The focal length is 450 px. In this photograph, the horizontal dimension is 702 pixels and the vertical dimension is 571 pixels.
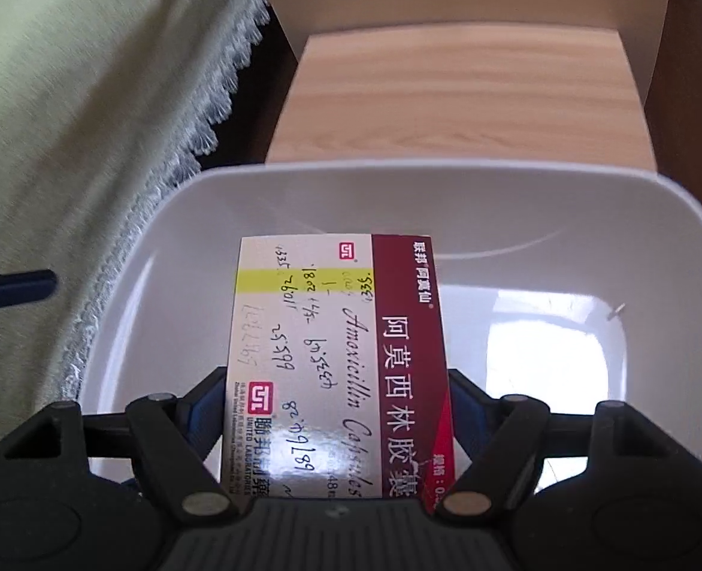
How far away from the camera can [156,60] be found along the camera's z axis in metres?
0.41

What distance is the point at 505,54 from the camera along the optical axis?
1.111ft

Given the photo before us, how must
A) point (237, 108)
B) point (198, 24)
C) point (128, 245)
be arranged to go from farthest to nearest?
point (237, 108), point (198, 24), point (128, 245)

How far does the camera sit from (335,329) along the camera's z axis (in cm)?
12.6

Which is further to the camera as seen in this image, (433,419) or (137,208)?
(137,208)

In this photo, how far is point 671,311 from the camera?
0.16 m

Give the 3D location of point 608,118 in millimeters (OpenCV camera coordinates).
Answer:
(202, -128, 290)

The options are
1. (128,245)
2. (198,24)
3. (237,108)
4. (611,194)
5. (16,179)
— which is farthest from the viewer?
(237,108)

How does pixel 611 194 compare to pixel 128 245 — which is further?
pixel 128 245

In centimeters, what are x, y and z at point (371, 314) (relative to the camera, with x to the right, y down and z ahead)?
(0.6, 0.8, 12.8)

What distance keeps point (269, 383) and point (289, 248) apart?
0.04 metres

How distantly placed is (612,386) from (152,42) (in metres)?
0.51

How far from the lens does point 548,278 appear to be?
240mm

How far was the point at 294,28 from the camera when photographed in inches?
16.12

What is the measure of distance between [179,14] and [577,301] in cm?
49.9

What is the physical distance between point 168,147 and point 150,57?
0.350 feet

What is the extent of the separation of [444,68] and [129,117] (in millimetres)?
308

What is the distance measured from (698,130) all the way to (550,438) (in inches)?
27.94

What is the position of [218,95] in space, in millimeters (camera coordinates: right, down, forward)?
(-168, -242, 518)

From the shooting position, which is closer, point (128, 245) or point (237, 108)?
point (128, 245)

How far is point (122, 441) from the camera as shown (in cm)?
8.1

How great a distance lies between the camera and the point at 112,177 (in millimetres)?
378

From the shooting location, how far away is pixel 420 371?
0.12 metres
